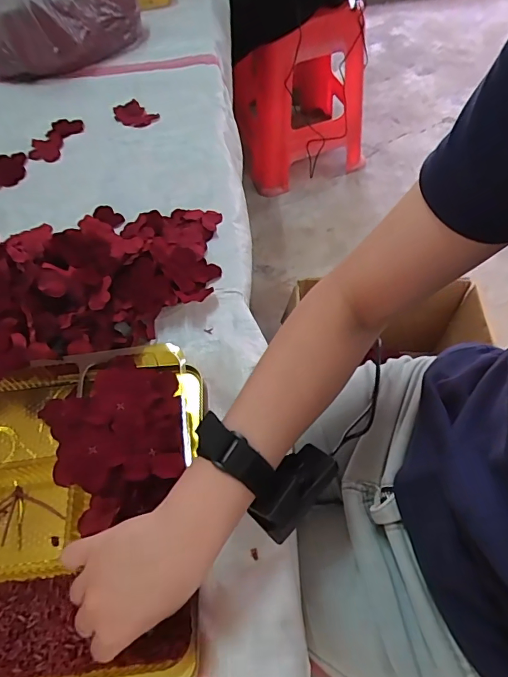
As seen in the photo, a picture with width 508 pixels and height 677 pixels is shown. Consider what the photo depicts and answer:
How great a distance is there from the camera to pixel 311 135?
1.346m

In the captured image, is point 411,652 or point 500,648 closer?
point 500,648

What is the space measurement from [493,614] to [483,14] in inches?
100.79

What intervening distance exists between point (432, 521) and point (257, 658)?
0.525 feet

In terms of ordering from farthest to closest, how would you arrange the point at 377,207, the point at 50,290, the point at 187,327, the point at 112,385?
the point at 377,207, the point at 187,327, the point at 50,290, the point at 112,385

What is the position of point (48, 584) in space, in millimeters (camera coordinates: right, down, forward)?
(-165, 197, 353)

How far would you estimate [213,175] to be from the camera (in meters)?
0.607

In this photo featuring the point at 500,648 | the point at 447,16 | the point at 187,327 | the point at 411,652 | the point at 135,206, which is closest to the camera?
the point at 500,648

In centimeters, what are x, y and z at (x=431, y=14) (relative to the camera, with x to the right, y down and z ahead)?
(82.3, -149.8, 204.2)

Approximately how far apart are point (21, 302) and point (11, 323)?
25 millimetres

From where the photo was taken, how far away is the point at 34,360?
419 millimetres

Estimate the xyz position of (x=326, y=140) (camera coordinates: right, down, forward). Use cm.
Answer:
(22.8, -62.0, 138.3)

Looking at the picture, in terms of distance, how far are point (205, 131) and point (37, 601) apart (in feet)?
2.005

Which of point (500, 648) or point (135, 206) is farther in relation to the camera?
point (135, 206)

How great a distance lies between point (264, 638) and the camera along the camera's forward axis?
0.326 metres

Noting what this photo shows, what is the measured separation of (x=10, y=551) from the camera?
0.375m

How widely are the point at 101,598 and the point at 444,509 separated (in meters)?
0.231

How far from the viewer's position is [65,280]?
447 mm

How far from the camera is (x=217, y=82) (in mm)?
750

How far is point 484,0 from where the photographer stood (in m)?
2.057

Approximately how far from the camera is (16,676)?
1.043 ft

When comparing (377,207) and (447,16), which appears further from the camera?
(447,16)

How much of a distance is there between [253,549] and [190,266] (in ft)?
0.987
